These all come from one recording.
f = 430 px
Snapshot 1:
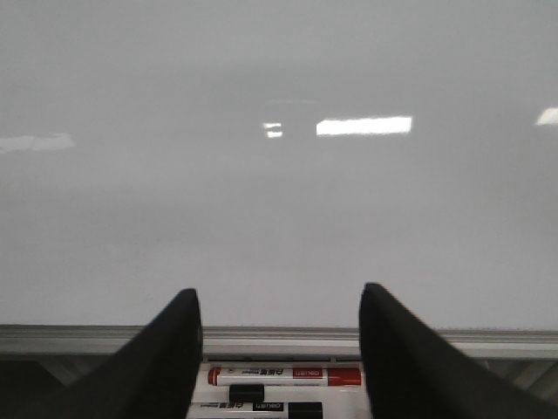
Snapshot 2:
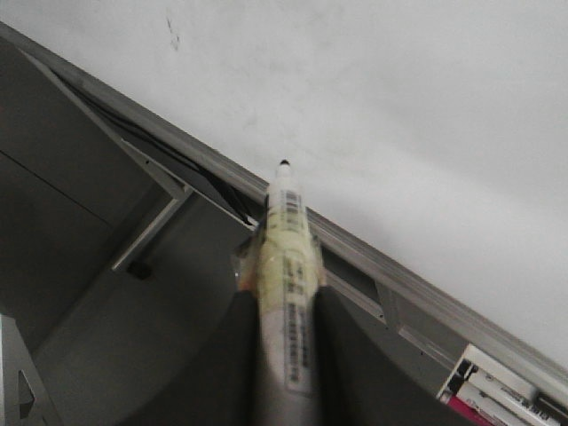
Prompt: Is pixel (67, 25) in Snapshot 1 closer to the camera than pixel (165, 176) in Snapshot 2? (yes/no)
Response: Yes

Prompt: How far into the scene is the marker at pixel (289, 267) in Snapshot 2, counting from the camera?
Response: About 4.4 in

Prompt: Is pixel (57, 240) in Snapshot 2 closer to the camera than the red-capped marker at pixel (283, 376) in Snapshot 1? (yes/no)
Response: No

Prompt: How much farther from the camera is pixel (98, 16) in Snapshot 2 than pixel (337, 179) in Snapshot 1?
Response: 6.4 in

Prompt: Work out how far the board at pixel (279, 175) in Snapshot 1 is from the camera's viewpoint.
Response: About 10.0 in

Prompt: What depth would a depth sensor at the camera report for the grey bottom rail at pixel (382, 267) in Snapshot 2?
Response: About 11.4 in

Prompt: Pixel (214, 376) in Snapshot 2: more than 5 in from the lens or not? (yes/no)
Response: No

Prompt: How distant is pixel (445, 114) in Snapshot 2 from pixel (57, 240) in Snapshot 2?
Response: About 46.5 in

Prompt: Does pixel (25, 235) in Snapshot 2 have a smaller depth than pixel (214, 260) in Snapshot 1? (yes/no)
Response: No

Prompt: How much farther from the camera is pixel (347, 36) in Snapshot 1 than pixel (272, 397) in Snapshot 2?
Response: 5.8 in

